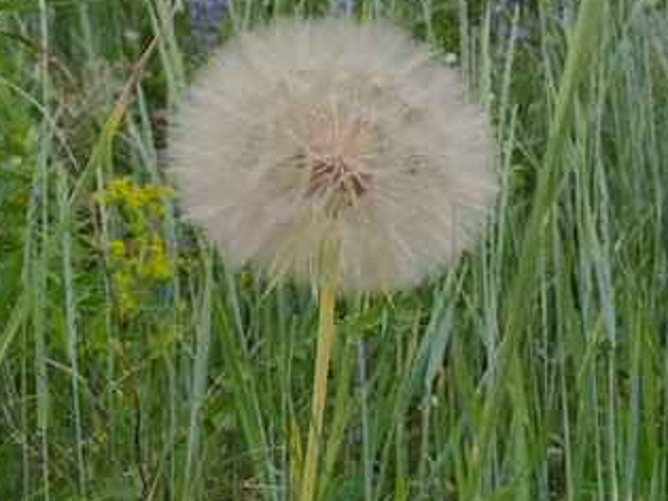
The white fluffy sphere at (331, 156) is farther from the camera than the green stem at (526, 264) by 127 mm.
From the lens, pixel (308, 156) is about 554 mm away.
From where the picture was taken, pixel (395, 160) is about 562 mm away.
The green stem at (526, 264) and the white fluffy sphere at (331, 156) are 140 mm apart.
